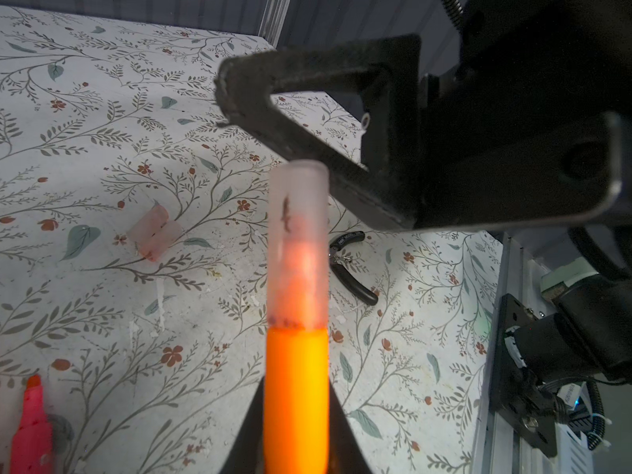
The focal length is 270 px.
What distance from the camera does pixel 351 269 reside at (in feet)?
1.042

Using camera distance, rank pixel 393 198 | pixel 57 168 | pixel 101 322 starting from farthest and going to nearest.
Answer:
pixel 57 168, pixel 101 322, pixel 393 198

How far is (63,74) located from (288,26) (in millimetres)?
555

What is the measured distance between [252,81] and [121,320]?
0.185 m

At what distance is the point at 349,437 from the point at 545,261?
68.7 centimetres

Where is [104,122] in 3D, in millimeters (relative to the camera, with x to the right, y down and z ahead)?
(-231, -118, 270)

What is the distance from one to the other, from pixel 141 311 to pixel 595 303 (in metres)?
0.405

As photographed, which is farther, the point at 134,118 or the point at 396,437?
the point at 134,118

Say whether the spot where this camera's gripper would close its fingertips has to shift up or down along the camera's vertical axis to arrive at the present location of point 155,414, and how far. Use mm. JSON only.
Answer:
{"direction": "down", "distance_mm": 54}

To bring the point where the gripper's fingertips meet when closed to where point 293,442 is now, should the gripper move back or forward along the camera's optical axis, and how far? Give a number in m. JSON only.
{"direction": "back", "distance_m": 0.041}

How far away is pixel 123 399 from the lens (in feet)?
0.507

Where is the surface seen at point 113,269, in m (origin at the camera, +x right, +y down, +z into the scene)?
(-0.157, 0.023, 0.193)

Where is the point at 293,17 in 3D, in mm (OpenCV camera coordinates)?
(-59, -513, 658)

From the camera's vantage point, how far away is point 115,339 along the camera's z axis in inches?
6.66

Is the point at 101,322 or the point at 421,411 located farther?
the point at 421,411

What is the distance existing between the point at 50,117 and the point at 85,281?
182 mm

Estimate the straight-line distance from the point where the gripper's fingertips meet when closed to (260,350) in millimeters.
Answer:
129

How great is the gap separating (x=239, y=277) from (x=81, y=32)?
15.98 inches

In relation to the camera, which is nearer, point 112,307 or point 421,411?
point 112,307

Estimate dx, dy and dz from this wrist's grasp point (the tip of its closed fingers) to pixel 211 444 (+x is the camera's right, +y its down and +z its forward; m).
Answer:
(-0.058, 0.073, 0.069)

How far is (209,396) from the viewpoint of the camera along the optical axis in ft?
0.584

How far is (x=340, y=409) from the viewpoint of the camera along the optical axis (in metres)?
0.076

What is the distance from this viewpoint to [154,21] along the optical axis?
0.477m

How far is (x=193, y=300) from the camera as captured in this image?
20.9 cm

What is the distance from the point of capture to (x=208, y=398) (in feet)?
0.581

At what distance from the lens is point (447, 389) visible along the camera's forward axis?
281mm

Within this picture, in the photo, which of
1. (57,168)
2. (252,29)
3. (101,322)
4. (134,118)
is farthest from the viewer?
(252,29)
